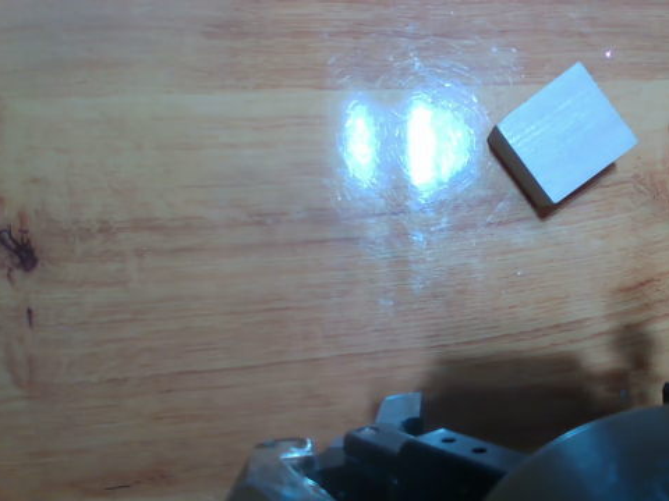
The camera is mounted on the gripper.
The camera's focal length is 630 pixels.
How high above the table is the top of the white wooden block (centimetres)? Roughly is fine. approximately 6 cm
